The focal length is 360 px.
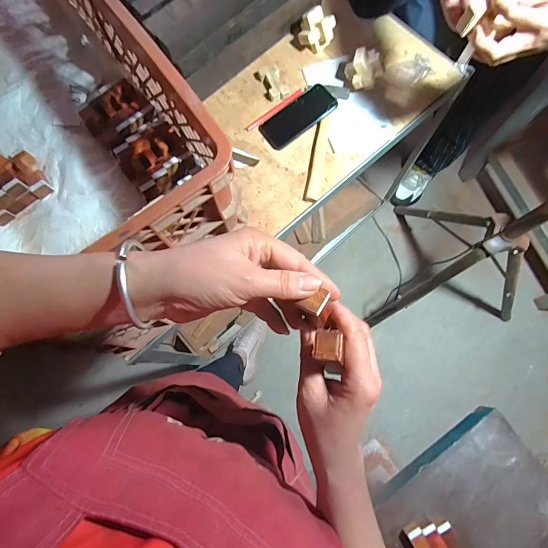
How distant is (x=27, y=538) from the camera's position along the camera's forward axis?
0.586ft

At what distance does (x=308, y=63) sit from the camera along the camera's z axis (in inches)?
32.29

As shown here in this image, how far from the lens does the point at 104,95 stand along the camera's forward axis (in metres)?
0.527

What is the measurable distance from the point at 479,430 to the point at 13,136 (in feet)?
2.935

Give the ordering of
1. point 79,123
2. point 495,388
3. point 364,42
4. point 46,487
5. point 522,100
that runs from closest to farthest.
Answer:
point 46,487, point 79,123, point 364,42, point 522,100, point 495,388

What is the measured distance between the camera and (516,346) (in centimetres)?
140.9

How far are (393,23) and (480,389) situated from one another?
4.146 feet

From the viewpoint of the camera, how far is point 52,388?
1.330 metres

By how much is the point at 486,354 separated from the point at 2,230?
1.565m

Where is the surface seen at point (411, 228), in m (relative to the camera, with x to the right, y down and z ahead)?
(0.606, -0.201, 1.569)

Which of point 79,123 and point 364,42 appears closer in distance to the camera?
point 79,123

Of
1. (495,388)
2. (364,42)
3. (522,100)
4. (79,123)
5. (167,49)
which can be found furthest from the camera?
(495,388)

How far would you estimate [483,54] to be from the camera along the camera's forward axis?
1.717 feet

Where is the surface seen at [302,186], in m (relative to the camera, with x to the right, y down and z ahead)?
(0.060, -0.182, 0.744)

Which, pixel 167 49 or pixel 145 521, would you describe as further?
pixel 167 49

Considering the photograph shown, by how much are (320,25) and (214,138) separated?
0.600 m

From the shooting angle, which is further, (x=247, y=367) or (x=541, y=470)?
(x=247, y=367)

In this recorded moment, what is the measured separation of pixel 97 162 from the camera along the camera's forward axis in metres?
0.534

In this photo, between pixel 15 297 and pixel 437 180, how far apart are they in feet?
5.400

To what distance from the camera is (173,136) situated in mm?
512

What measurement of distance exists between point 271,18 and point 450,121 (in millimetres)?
703

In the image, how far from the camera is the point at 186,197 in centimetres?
35.2

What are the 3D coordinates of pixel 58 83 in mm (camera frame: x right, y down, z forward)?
(-347, -307, 574)
